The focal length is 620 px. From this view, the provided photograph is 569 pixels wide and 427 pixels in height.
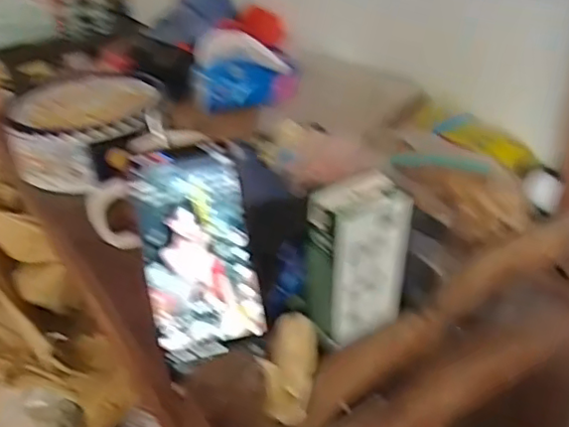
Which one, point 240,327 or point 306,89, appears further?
point 306,89

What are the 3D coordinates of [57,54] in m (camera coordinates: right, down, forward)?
(-0.558, -0.391, 1.514)

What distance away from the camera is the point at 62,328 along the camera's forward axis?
920 mm

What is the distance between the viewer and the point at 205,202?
43.5cm

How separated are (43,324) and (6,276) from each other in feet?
0.343

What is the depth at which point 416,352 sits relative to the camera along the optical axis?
477 millimetres

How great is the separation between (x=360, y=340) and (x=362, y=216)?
0.105 metres

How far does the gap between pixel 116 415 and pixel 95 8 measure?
1.013 m

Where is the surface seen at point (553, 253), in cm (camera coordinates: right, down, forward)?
(22.0, 3.3, 51.5)

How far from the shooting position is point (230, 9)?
1.002 metres

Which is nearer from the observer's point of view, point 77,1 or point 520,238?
point 520,238

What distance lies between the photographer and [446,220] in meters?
0.529

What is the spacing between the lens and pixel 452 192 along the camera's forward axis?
0.534m

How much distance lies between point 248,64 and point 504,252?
1.605 feet

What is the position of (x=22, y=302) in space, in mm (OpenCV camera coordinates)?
(-394, 134, 927)

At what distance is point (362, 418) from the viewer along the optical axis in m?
0.469

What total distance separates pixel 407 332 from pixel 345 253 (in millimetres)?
104

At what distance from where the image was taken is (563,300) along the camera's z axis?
548 mm

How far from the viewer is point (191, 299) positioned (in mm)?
430

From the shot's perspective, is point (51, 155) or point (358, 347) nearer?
point (358, 347)

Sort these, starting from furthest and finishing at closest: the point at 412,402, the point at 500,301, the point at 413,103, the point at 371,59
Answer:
the point at 371,59 > the point at 413,103 > the point at 500,301 > the point at 412,402

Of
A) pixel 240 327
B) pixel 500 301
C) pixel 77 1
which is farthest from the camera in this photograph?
pixel 77 1

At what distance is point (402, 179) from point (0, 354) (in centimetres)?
65.8
